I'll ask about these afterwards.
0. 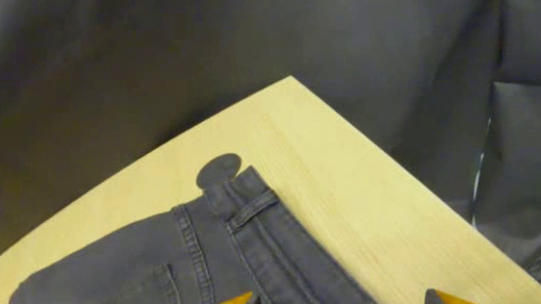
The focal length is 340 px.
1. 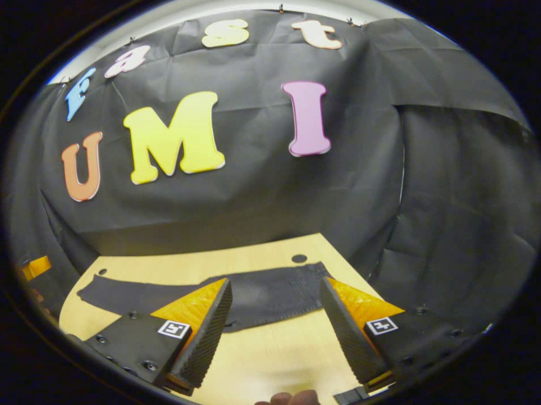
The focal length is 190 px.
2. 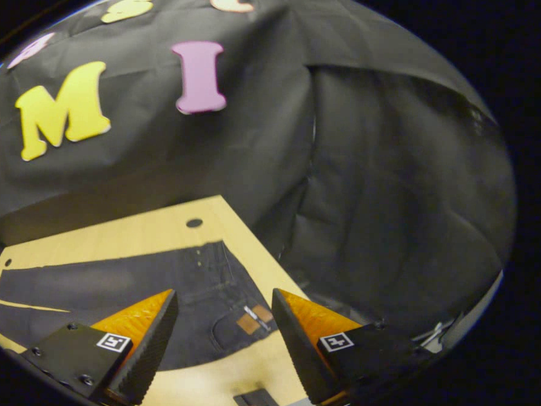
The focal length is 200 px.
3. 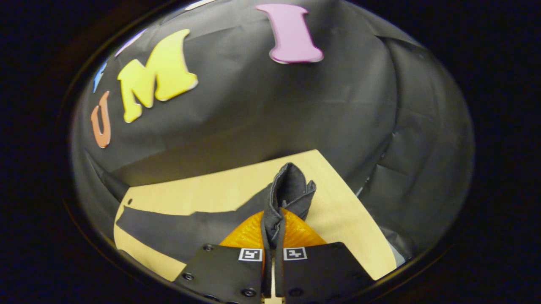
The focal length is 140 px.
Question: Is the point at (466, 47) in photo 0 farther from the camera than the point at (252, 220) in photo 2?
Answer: No

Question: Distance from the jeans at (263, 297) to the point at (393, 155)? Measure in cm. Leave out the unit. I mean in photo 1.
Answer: 80.5

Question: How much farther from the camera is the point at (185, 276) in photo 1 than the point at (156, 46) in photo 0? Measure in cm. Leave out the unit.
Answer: 12.4

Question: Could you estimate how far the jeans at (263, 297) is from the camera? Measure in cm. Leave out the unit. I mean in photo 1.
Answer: 41.5

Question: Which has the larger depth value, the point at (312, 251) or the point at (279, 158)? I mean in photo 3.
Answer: point at (279, 158)

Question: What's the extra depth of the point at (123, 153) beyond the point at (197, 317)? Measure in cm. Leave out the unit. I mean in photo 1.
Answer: 42.4

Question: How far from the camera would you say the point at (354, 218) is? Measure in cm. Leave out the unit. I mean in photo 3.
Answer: 24.6

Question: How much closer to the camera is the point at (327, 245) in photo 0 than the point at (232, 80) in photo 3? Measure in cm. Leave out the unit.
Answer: 12.5

